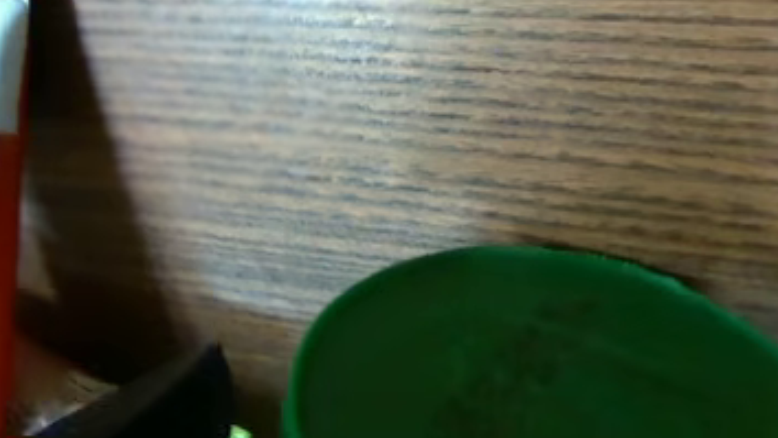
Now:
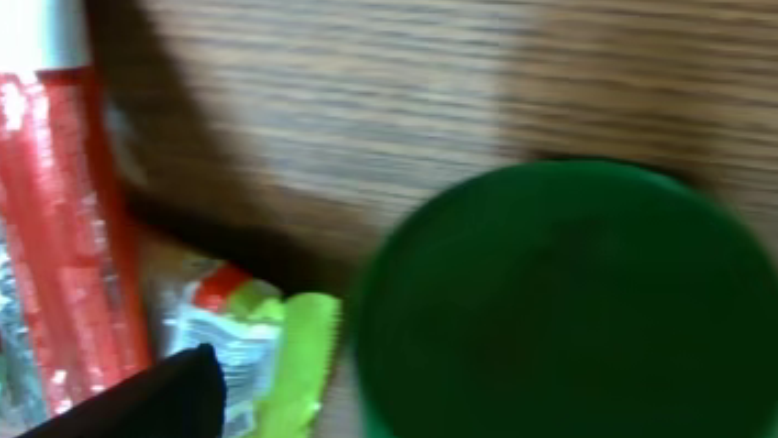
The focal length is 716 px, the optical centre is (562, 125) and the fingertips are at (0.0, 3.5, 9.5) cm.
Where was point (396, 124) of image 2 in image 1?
[345, 214]
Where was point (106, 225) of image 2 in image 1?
out of view
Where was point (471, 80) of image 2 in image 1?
[433, 159]
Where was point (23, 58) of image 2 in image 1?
out of view
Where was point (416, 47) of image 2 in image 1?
[375, 122]
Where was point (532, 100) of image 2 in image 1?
[499, 182]
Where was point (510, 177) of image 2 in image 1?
[483, 255]
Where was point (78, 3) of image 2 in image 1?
[18, 64]
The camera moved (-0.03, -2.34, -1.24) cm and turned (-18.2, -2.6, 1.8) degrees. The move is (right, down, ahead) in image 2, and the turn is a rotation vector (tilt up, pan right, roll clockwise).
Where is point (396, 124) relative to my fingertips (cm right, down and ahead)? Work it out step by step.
Same point in image 1: (345, 214)
Lens distortion: small
Corrected for the turn = (345, 214) rotated by (18.2, 2.6, -1.8) degrees = (378, -9)
Disparity in y = -9 − 124 = -133 px
Pixels from centre = -9 − 125 = -134 px
Depth = (focal length × move down − pixels from centre × move ahead) ÷ disparity = (716 × (-2.34) − (-134) × (-1.24)) ÷ (-133) = (-1675.44 − 166.16) ÷ (-133) = -1841.6 ÷ (-133) = 13.8 cm
Right of the camera = (x − centre x) × depth ÷ focal length = (396 − 562) × 13.8 ÷ 716 = -3.2 cm
Down from the camera = (y − centre y) × depth ÷ focal length = (124 − 125) × 13.8 ÷ 716 = 0.0 cm
From the fingertips = (right, down, depth) − fingertips = (-3.2, 0.0, 13.8) − (0.0, 3.5, 9.5) = (-3.2, -3.5, 4.3) cm
Would closing now pinch that exact spot? no
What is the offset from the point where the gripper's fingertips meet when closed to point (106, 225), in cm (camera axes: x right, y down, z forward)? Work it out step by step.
Same point in image 1: out of view, so can't triangulate
Depth by eye ≈ 14.1 cm
Right of the camera = (x − centre x) × depth ÷ focal length = (106 − 562) × 14.1 ÷ 716 = -9.0 cm
Down from the camera = (y − centre y) × depth ÷ focal length = (225 − 125) × 14.1 ÷ 716 = 2.0 cm
From the fingertips = (right, down, depth) − fingertips = (-9.0, 2.0, 14.1) − (0.0, 3.5, 9.5) = (-9.0, -1.5, 4.6) cm
Would closing now pinch that exact spot? no
